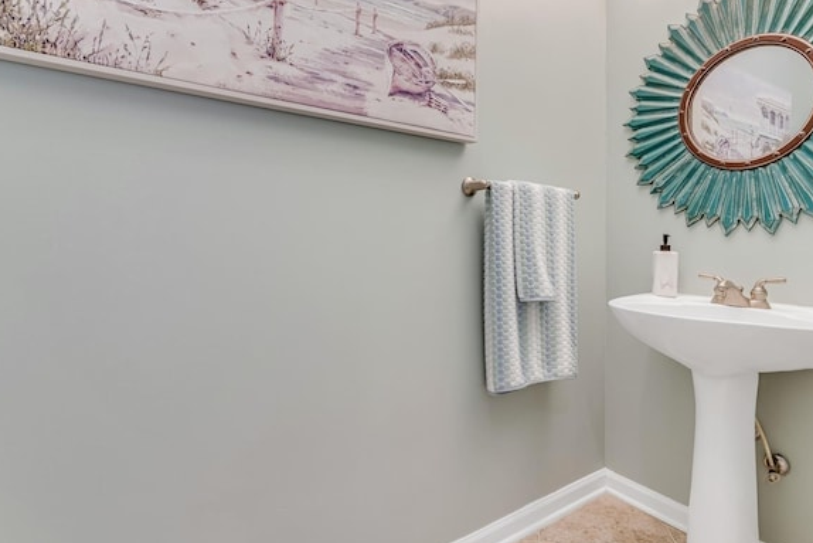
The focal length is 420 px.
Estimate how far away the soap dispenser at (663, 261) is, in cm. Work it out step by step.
Edge pixels: (666, 233), (664, 297)
True size ≈ 20.5 cm
Apparent size = √((666 - 664)² + (297 - 233)²) = 64 px
Distance = focal length × true size / apparent size = 420 × 20.5 / 64 = 134.5 cm
